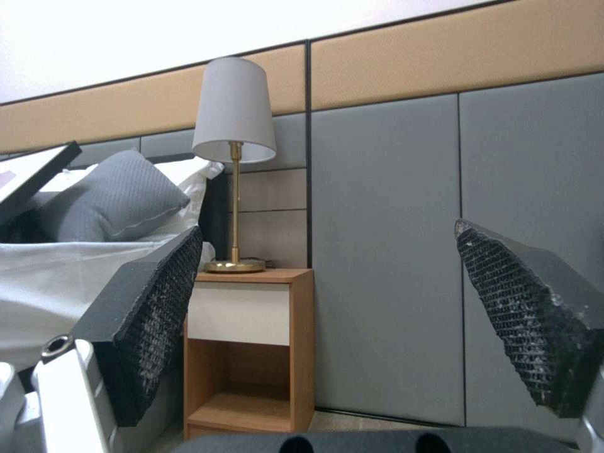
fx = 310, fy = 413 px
How much further away from here is the spot at pixel (160, 21) than the spot at pixel (365, 71)? Tell me briefly.
=> Estimated 0.248 meters.
So how far is the spot at pixel (306, 255) from the spot at pixel (160, 21)? Tell me briefly.
=> Somewhere around 1.024 meters.
Tell me if the spot at pixel (579, 260) is nearer to the camera than 0.7 meters. Yes or no?
=> no
Is the spot at pixel (51, 296) farther from the camera than the spot at pixel (294, 46)? Yes or no?
=> no
What is the distance between the camera and the spot at pixel (163, 38)? Tell me briefly.
=> Roughly 1.355 meters.
distance the spot at pixel (51, 296) and the spot at pixel (365, 71)
Tell me briefly.
=> About 1.044 meters, straight-line.
The spot at pixel (306, 255): more than 0.5 meters from the lens or not? Yes or no?
=> yes
